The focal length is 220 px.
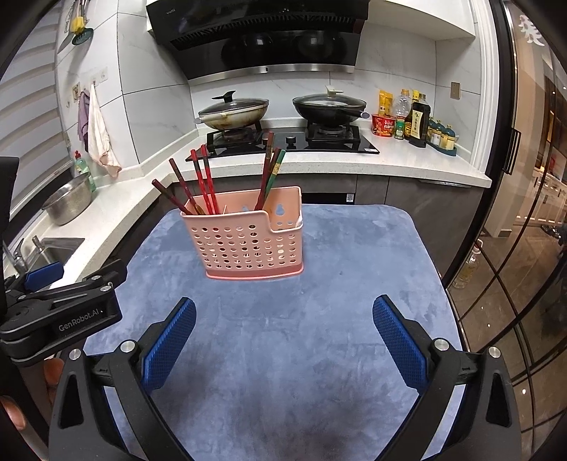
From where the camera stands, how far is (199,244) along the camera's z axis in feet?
1.137

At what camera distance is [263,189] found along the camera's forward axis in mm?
321

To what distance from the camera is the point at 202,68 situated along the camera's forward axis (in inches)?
32.35

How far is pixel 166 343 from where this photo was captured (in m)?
0.072

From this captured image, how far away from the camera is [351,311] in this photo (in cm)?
32.7

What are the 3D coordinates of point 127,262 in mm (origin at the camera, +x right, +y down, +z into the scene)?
(-451, 69, 509)

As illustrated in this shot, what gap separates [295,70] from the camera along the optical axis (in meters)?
0.874

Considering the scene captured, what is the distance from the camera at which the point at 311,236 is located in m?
0.469

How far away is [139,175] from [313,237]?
0.730 m

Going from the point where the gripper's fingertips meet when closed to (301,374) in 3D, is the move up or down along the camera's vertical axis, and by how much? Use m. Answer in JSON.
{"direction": "down", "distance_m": 0.148}

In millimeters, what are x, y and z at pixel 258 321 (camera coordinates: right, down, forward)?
(-41, 130, 327)

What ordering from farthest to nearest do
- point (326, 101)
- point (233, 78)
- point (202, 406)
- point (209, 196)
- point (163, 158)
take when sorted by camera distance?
point (233, 78), point (163, 158), point (326, 101), point (209, 196), point (202, 406)

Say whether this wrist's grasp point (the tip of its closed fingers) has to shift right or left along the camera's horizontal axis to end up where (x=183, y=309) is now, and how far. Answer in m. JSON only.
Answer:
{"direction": "left", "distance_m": 0.048}

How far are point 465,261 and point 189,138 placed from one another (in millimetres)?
1708

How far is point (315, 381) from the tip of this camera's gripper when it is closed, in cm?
20.0

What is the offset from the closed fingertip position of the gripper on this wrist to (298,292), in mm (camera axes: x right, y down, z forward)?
(21, 55, 237)

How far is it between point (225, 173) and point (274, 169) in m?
0.453

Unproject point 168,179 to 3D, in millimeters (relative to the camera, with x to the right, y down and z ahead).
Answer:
(-425, -215, 703)

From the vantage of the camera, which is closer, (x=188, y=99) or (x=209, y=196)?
(x=209, y=196)

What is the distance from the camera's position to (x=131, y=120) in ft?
1.944

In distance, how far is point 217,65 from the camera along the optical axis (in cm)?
82.1

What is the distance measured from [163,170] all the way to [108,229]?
375 mm

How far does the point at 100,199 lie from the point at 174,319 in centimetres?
88.5

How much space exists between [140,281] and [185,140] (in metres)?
0.896

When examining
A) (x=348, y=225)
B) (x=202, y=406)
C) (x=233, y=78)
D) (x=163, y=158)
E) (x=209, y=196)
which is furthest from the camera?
(x=233, y=78)

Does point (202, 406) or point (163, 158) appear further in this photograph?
point (163, 158)

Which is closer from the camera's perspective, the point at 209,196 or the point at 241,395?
the point at 241,395
